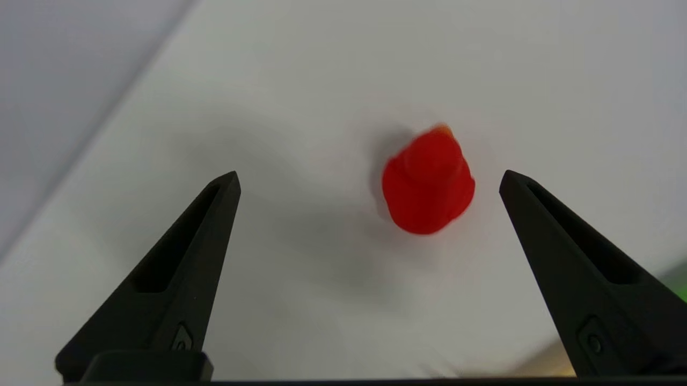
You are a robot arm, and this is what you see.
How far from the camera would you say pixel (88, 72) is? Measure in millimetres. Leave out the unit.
230

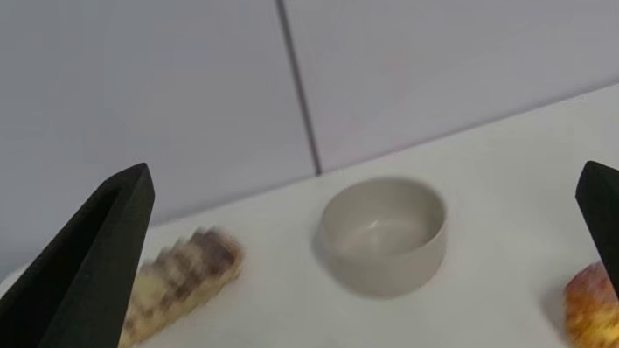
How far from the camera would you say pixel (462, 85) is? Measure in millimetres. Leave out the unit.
651

